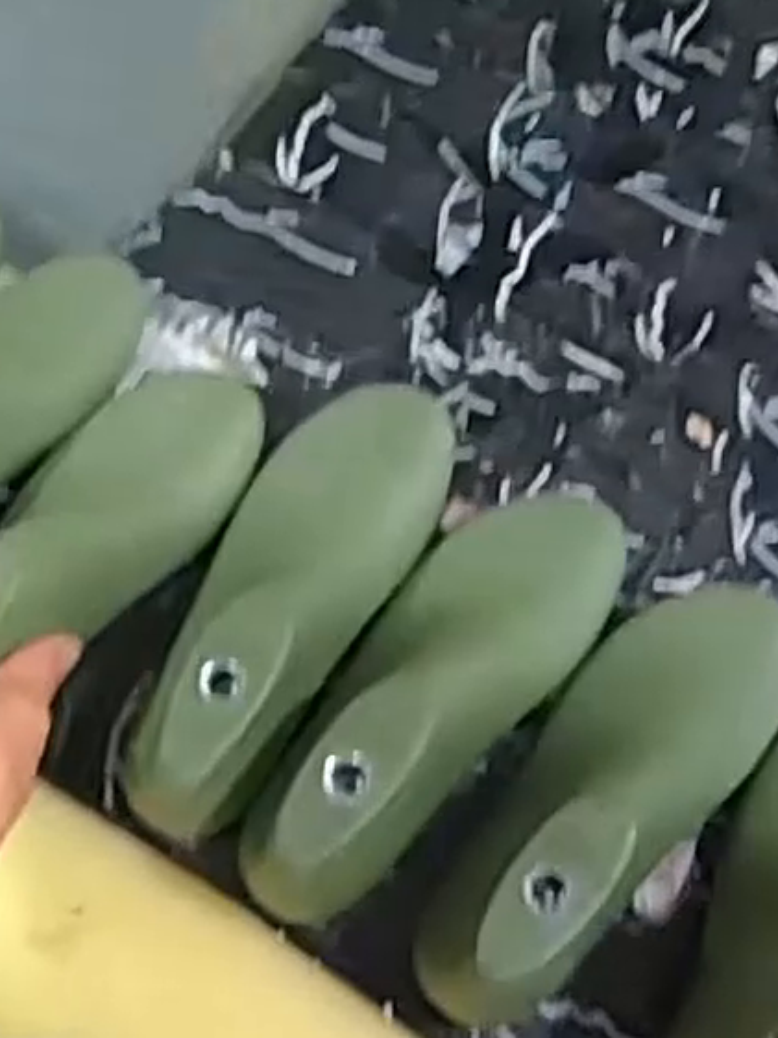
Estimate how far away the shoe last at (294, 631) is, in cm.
53.0
